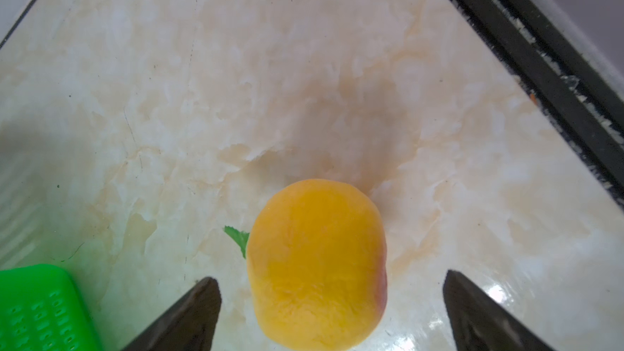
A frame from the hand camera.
Ignoring sideways offset, the green basket located at (55, 314) is ahead of the fingertips along the gripper's pointing direction by 0.053 meters.
The side offset from the fingertips to the green basket located at (55, 314) works out to 0.225 meters left.
In the wrist camera image, pointing straight at the green basket located at (55, 314) requires the gripper to move down.
